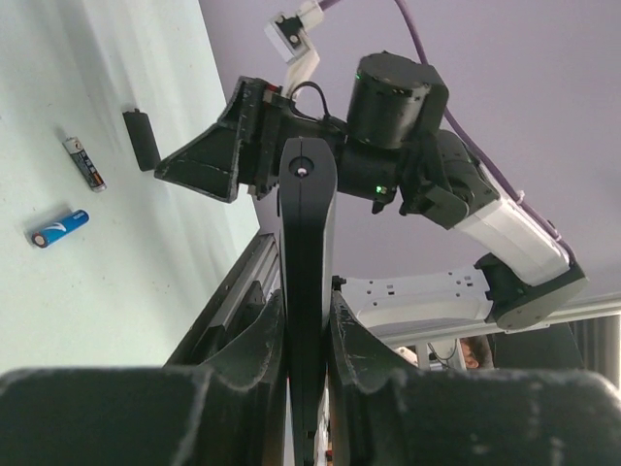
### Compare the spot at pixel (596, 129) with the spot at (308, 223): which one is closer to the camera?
the spot at (308, 223)

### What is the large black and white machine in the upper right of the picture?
A robot arm

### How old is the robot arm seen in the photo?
The photo can't show how old the robot arm is.

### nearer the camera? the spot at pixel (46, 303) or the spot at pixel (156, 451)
the spot at pixel (156, 451)

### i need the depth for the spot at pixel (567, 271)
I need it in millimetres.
440 mm

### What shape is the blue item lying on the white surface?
It is a cylinder.

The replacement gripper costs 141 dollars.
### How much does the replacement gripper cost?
The replacement gripper costs 141 dollars.

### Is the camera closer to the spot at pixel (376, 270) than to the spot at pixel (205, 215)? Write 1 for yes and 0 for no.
0

